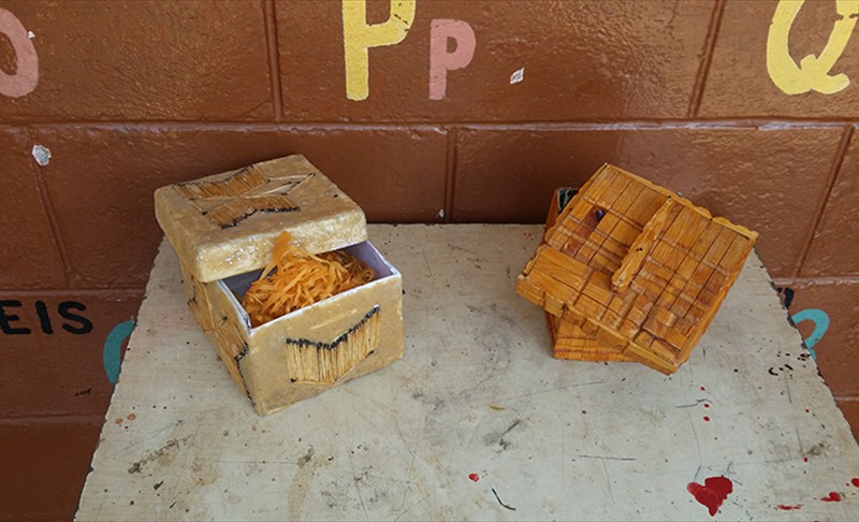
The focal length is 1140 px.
<question>How far away from the viewer does the orange shredded paper filling @ [301, 280] sit?
Options: 0.821 meters | 1.676 meters</question>
<answer>0.821 meters</answer>
<question>the depth at the box lid @ [637, 267]?
Options: 1.259 meters | 0.837 meters | 0.556 meters</question>
<answer>0.837 meters</answer>
<question>Can you tell if the open box @ [238, 257] is more than 0.4 meters away from the camera?
Options: Yes | No</question>
<answer>Yes</answer>
<question>Tell me how far into the scene the surface at [849, 48] sits, measured from the camera.
Options: 0.267 meters | 0.507 meters | 0.141 meters | 0.961 meters</question>
<answer>0.961 meters</answer>
<question>how far away is the surface at [461, 409] from the camera in this shot
Options: 0.533 meters | 1.311 meters | 0.836 meters | 0.340 meters</question>
<answer>0.836 meters</answer>
<question>The surface at [292, 205] is less than 2 meters from camera, true?
Options: No | Yes</question>
<answer>Yes</answer>
<question>Distance, the open box @ [238, 257] to the orange shredded paper filling @ [301, 280]?
Options: 0.032 meters | 0.047 meters</question>
<answer>0.047 meters</answer>
<question>Where along the depth axis is the surface at [686, 312], counting from the camera?
Options: 1.400 meters | 0.824 meters | 0.486 meters | 2.376 meters</question>
<answer>0.824 meters</answer>
